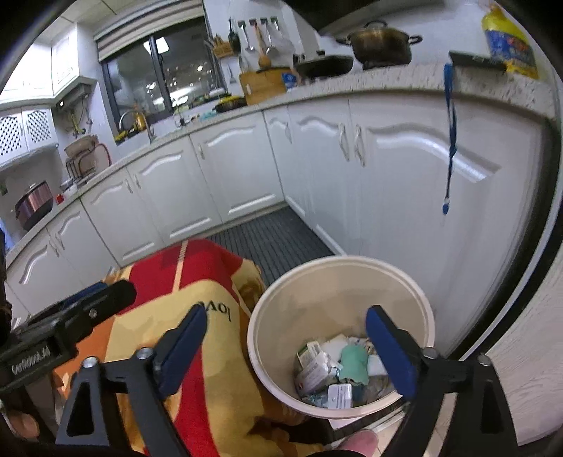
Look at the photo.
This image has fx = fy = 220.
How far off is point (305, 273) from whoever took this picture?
0.379 metres

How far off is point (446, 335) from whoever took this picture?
0.373 metres

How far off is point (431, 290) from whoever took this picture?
0.404 metres

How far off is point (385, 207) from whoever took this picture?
0.484 metres

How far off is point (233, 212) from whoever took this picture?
1.440 metres

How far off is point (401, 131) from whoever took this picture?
0.325 metres

